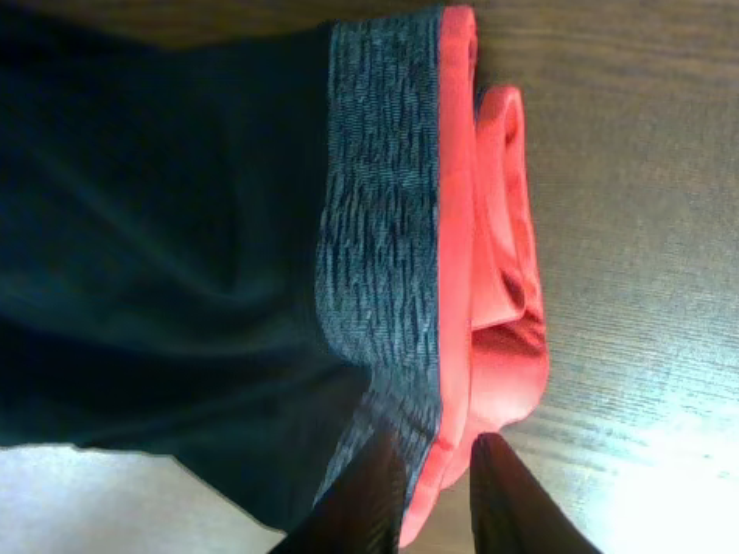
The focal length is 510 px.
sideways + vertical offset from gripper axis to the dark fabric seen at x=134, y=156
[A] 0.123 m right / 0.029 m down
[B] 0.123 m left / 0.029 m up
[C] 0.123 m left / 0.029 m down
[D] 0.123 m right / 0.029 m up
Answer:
B
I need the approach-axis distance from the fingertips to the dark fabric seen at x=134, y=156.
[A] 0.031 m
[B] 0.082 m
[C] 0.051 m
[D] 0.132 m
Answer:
D
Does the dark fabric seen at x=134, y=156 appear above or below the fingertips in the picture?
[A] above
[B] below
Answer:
A
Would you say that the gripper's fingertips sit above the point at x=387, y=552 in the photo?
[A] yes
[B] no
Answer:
A
